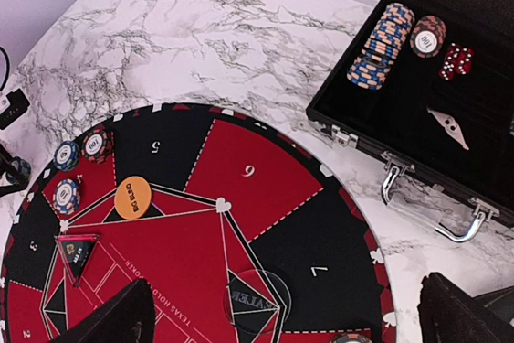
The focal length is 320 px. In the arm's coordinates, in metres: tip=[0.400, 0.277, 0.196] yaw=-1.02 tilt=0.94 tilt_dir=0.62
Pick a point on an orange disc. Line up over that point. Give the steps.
Orange disc: pixel (132, 198)
Where the gripper would land: (308, 295)
Offset right in the image ≈ -0.184 m
Offset up in the image ≈ 0.092 m
Image right, in the arm's axes = (cos(yaw), sin(yaw)) = (cos(-1.02), sin(-1.02)) = (0.523, -0.852)
Image up, in the arm's axes = (-sin(yaw), cos(yaw)) = (0.852, 0.523)
Move = offset right · image right + offset up · image up = -0.184 · (0.523, -0.852) + 0.092 · (0.852, 0.523) = (-0.018, 0.205) m
Goal = tip + move = (0.400, 0.277) + (-0.018, 0.205) = (0.382, 0.482) m
Distance to move = √((-0.018)² + 0.205²) = 0.206 m
Lined up to begin with (within 0.02 m)? 0.206 ≥ 0.02, so no
